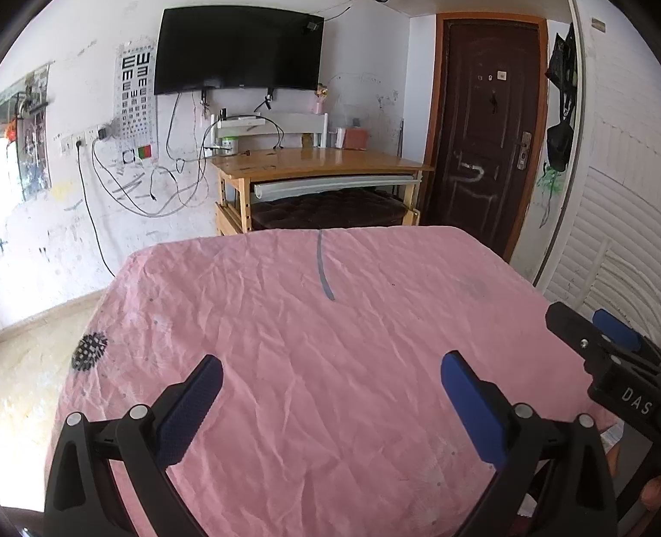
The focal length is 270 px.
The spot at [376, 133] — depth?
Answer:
I'd say 188.9 cm.
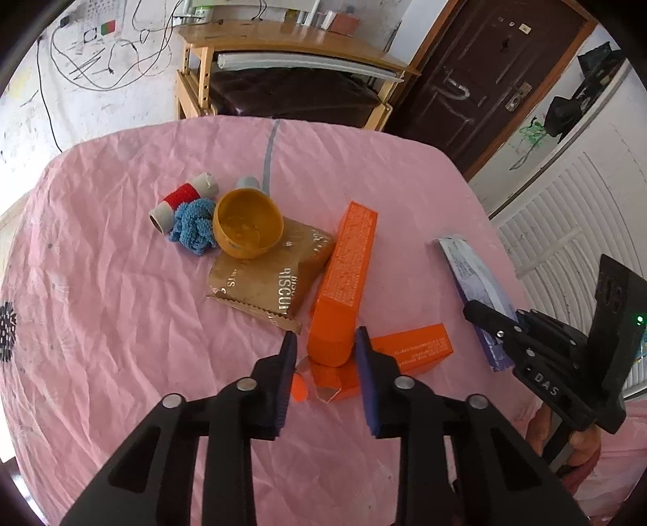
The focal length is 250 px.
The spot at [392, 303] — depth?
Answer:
I'd say 18.2 cm.
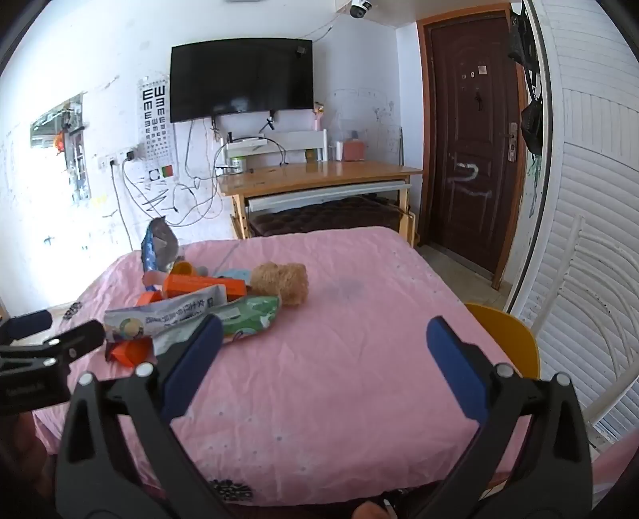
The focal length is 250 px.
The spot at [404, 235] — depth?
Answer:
I'd say 153.4 cm.
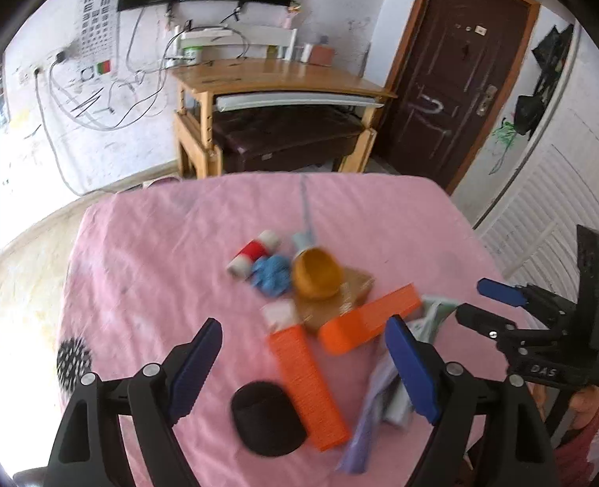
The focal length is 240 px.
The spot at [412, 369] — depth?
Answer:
I'd say 7.6 cm.
